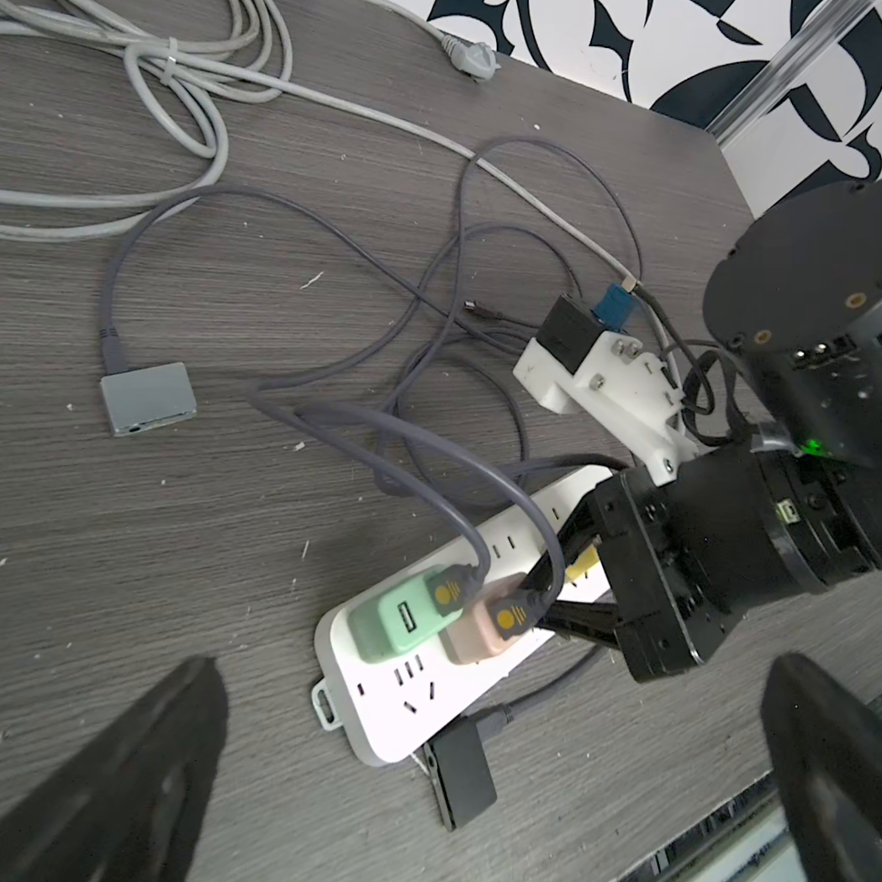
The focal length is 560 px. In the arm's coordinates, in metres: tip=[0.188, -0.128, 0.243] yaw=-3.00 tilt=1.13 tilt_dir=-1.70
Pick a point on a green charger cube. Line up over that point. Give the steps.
Green charger cube: pixel (398, 617)
Where the gripper would land: (242, 747)
Offset right in the image ≈ 0.047 m
Offset up in the image ≈ 0.046 m
Image right, in the arm's axes = (cos(yaw), sin(yaw)) = (cos(-3.00), sin(-3.00)) = (-0.990, -0.141)
Image up, in the arm's axes = (-sin(yaw), cos(yaw)) = (0.141, -0.990)
Move = offset right × image right + offset up × image up = 0.047 × (-0.990, -0.141) + 0.046 × (0.141, -0.990) = (-0.040, -0.052) m
Goal = tip + move = (0.188, -0.128) + (-0.040, -0.052) = (0.148, -0.180) m
Length of the move = √((-0.040)² + (-0.052)²) = 0.066 m
Already lined up (within 0.02 m)? 0.066 ≥ 0.02, so no
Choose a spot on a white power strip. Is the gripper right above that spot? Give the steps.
White power strip: pixel (393, 701)
Where the gripper would land: (242, 747)
Offset right in the image ≈ 0.061 m
Offset up in the image ≈ 0.018 m
Image right, in the arm's axes = (cos(yaw), sin(yaw)) = (cos(-3.00), sin(-3.00)) = (-0.990, -0.141)
Image up, in the arm's axes = (-sin(yaw), cos(yaw)) = (0.141, -0.990)
Move = offset right × image right + offset up × image up = 0.061 × (-0.990, -0.141) + 0.018 × (0.141, -0.990) = (-0.058, -0.026) m
Goal = tip + move = (0.188, -0.128) + (-0.058, -0.026) = (0.130, -0.154) m
Length of the move = √((-0.058)² + (-0.026)²) = 0.064 m
Lined up (within 0.02 m)? 0.064 ≥ 0.02, so no
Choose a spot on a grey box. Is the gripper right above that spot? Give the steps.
Grey box: pixel (152, 393)
Where the gripper would land: (242, 747)
Offset right in the image ≈ -0.080 m
Offset up in the image ≈ 0.146 m
Image right, in the arm's axes = (cos(yaw), sin(yaw)) = (cos(-3.00), sin(-3.00)) = (-0.990, -0.141)
Image up, in the arm's axes = (-sin(yaw), cos(yaw)) = (0.141, -0.990)
Move = offset right × image right + offset up × image up = -0.080 × (-0.990, -0.141) + 0.146 × (0.141, -0.990) = (0.100, -0.133) m
Goal = tip + move = (0.188, -0.128) + (0.100, -0.133) = (0.288, -0.261) m
Length of the move = √(0.100² + (-0.133)²) = 0.166 m
Lined up (within 0.02 m)? 0.166 ≥ 0.02, so no
